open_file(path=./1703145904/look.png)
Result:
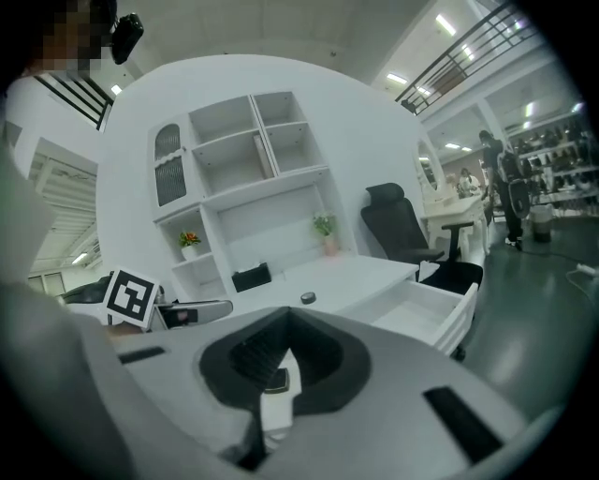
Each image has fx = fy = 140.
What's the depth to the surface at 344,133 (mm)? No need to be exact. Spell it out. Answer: nine hundred sixty millimetres
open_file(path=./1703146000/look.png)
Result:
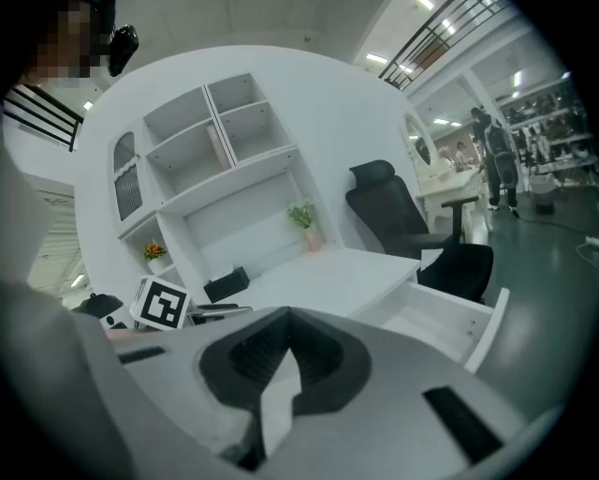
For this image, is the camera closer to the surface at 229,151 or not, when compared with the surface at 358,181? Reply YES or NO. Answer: YES
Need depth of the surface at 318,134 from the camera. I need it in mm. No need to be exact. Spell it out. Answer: eight hundred three millimetres
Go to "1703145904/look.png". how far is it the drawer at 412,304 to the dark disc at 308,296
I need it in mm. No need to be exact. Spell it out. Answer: three hundred sixty-nine millimetres
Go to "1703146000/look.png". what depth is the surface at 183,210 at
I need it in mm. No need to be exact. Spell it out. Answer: six hundred twenty-one millimetres
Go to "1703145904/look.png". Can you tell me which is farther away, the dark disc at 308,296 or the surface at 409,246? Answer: the surface at 409,246
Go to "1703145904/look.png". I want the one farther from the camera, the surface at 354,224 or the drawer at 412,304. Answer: the surface at 354,224
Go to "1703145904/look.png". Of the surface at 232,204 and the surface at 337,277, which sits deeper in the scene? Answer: the surface at 232,204
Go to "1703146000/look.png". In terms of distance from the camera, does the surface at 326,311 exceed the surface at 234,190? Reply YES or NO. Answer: NO
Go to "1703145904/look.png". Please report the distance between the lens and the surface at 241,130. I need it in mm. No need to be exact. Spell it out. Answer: eight hundred forty-five millimetres
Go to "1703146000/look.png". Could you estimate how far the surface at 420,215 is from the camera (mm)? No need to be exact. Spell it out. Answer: seven hundred eighty-four millimetres
